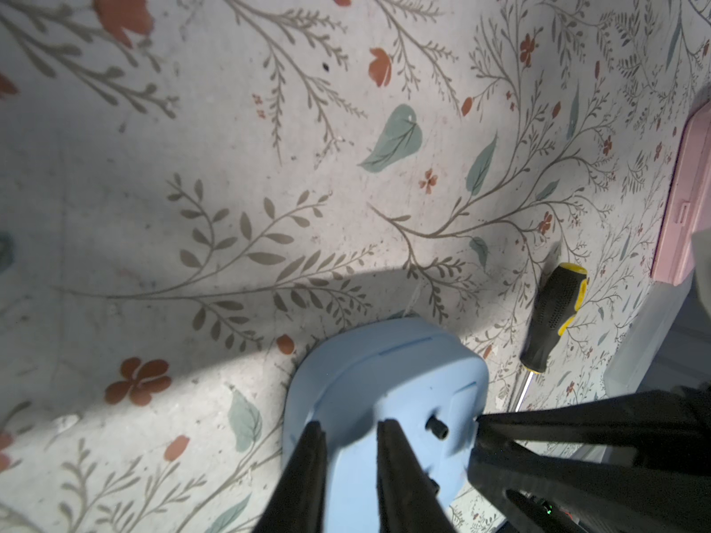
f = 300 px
For pixel (572,192) versus pixel (27,435), the deeper object is pixel (572,192).
The camera sees pixel (246,170) at a depth of 4 inches.
The depth gap between pixel (121,234) and the farther pixel (483,467) is 2 inches.
Pixel (354,232) appears at a camera distance of 5 inches.
From the viewpoint of this photo, pixel (241,393) is 4 inches away.
Straight-line distance, pixel (354,232) to pixel (246,170): 2 inches.
